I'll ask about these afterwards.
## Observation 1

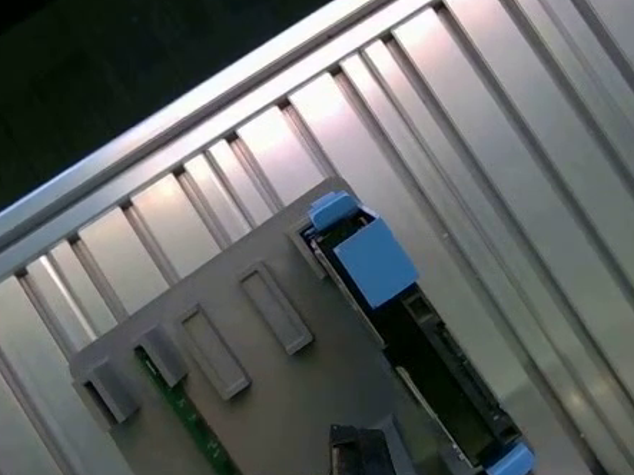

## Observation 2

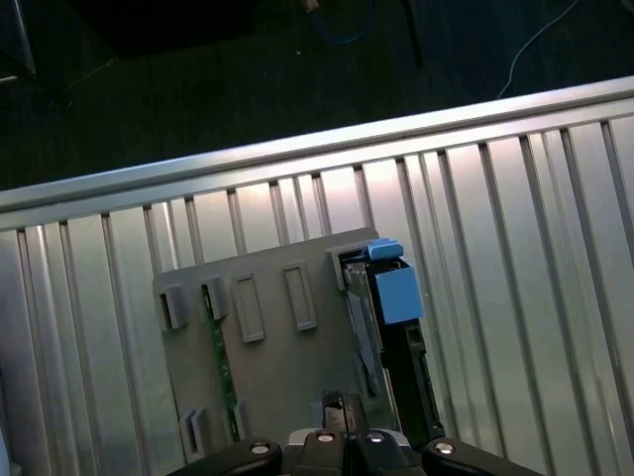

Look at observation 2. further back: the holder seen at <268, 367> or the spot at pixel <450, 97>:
the spot at pixel <450, 97>
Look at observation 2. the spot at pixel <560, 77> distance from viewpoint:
122.6 cm
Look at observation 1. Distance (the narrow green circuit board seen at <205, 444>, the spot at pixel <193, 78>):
99.8 cm
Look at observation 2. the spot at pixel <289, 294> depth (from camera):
34.6 cm
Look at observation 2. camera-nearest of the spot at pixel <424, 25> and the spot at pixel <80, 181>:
the spot at pixel <80, 181>
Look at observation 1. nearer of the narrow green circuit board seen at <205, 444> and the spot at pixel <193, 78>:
the narrow green circuit board seen at <205, 444>
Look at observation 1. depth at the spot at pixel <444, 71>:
36.0 cm
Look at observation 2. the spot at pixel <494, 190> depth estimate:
36.5 cm
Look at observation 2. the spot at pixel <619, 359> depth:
35.5 cm
